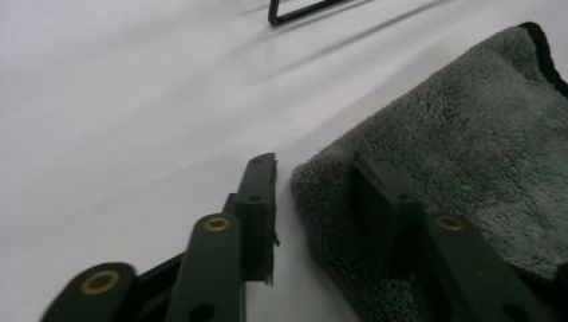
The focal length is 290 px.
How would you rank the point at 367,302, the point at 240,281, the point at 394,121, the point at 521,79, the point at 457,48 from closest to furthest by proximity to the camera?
the point at 240,281 < the point at 367,302 < the point at 394,121 < the point at 521,79 < the point at 457,48

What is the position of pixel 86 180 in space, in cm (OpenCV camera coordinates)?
(-7.2, 0.7, 10.5)

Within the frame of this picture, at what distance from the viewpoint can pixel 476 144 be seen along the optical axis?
109mm

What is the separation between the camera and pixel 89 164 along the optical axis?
107mm

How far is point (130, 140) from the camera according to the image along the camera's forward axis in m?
0.11

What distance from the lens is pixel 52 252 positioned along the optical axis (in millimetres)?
95

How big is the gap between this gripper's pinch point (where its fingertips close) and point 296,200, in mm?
11

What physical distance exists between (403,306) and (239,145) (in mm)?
82

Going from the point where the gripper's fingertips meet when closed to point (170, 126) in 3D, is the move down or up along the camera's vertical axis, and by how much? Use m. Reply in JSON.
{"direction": "up", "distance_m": 0.022}

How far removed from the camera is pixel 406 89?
0.507 ft

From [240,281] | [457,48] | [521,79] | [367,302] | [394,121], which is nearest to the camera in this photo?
[240,281]

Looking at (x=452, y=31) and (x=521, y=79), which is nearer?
(x=521, y=79)

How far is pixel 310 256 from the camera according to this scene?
11.2cm

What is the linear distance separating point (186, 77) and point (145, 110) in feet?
0.08

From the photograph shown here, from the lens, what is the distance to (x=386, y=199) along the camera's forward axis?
7.4cm

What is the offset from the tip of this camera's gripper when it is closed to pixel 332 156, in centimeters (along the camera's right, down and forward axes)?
(0.7, -0.9, -1.5)

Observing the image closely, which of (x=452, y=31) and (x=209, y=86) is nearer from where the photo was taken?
(x=209, y=86)

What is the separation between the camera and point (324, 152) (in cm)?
10.2

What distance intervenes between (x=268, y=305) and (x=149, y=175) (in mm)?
65

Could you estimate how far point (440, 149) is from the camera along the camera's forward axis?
10.6 centimetres

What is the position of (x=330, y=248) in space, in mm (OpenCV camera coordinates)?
(14, 27, 91)

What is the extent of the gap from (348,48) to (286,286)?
0.402 ft

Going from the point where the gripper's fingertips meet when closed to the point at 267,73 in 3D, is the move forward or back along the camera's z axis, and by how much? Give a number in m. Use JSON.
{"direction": "forward", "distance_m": 0.026}

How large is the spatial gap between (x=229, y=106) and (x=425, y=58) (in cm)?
11.8

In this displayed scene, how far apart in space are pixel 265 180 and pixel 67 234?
72mm

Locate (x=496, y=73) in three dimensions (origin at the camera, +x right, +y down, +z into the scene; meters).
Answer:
(0.091, -0.038, 0.124)

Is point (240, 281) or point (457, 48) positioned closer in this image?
point (240, 281)
